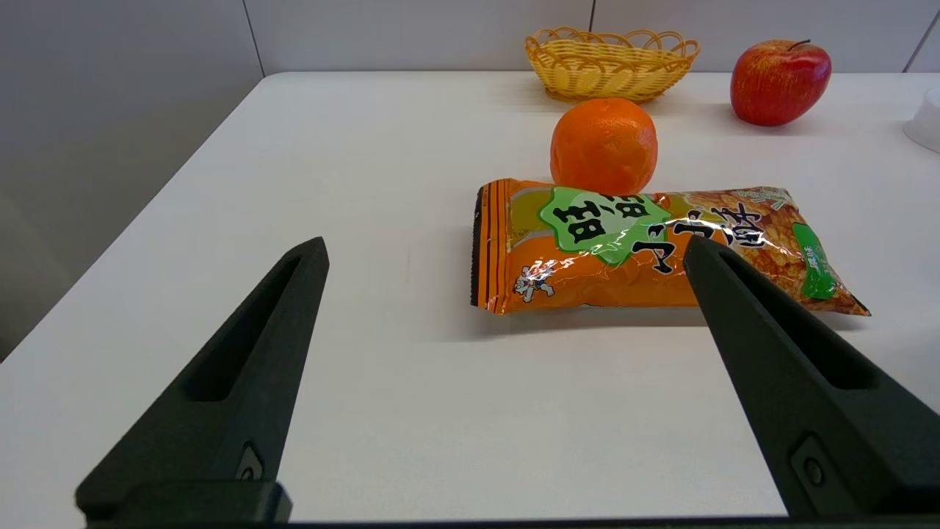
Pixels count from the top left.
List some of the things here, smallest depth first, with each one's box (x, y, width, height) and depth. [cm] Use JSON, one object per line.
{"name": "orange snack bag", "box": [471, 179, 399, 136], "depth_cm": 26.5}
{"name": "orange fruit", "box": [550, 98, 108, 97], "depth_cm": 31.2}
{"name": "red apple", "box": [731, 40, 100, 86], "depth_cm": 44.1}
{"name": "yellow wicker basket", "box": [525, 27, 174, 75], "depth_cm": 47.5}

